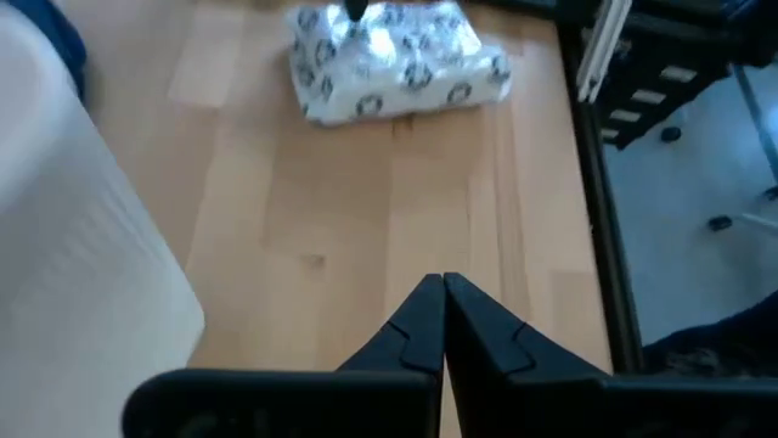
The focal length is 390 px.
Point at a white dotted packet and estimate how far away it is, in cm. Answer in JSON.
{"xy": [401, 62], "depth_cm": 30.9}
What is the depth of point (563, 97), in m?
0.404
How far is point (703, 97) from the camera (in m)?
1.651
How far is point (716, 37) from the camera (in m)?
0.458
